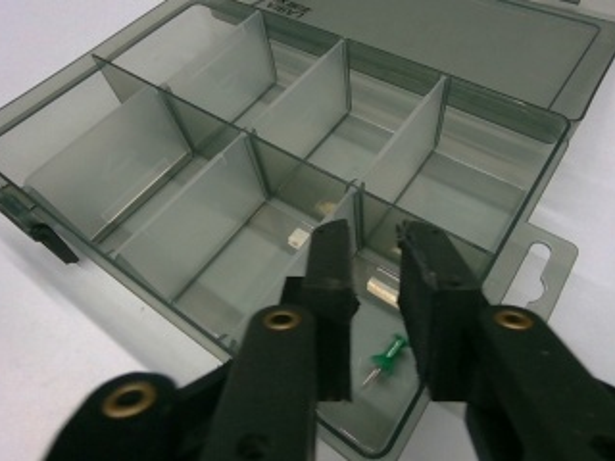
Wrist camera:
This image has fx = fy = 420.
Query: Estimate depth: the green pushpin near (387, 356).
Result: 14 centimeters
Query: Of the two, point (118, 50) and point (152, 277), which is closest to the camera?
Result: point (152, 277)
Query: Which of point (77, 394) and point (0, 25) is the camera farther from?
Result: point (0, 25)
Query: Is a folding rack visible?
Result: no
